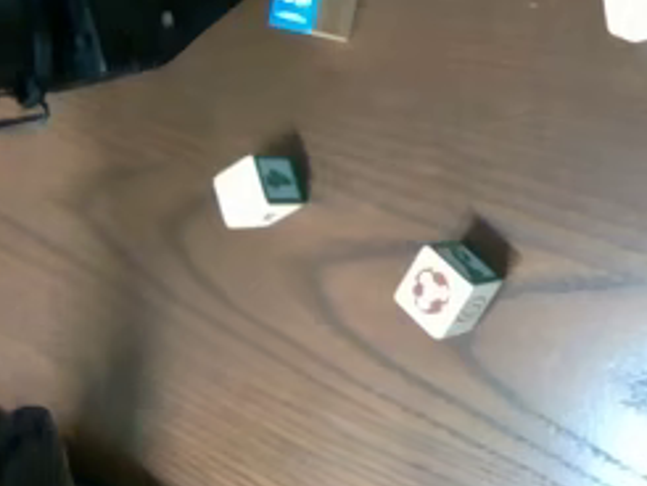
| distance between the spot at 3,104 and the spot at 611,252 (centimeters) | 47.1 |
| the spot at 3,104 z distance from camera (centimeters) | 65.2 |
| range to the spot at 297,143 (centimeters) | 46.8 |
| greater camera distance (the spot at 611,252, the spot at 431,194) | spot at 431,194 |
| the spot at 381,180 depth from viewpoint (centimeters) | 43.0 |
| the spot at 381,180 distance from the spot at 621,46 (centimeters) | 14.0 |
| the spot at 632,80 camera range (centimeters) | 33.9 |
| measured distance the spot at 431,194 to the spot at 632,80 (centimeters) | 11.3 |
